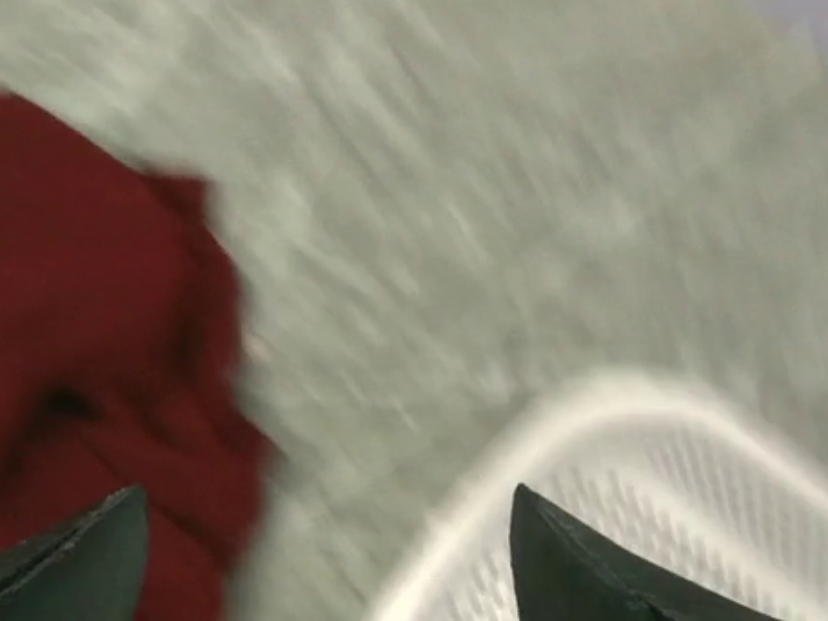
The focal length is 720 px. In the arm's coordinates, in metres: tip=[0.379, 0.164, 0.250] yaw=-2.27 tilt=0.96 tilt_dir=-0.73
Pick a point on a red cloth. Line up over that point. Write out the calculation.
Red cloth: pixel (19, 302)
Where the gripper would land: (329, 487)
Error right in the image ≈ -0.139 m
Error up in the image ≈ 0.083 m
Image right, in the arm's axes = (cos(yaw), sin(yaw)) = (cos(-2.27), sin(-2.27)) = (-0.644, -0.765)
Image up, in the arm's axes = (-sin(yaw), cos(yaw)) = (0.765, -0.644)
Move = error right * image right + error up * image up = -0.139 * (-0.644, -0.765) + 0.083 * (0.765, -0.644) = (0.153, 0.053) m
New position = tip + move = (0.379, 0.164) + (0.153, 0.053) = (0.532, 0.217) m
Distance to move = sqrt(0.153^2 + 0.053^2) = 0.162 m
Lined up before moving (within 0.02 m)? 0.162 >= 0.02, so no
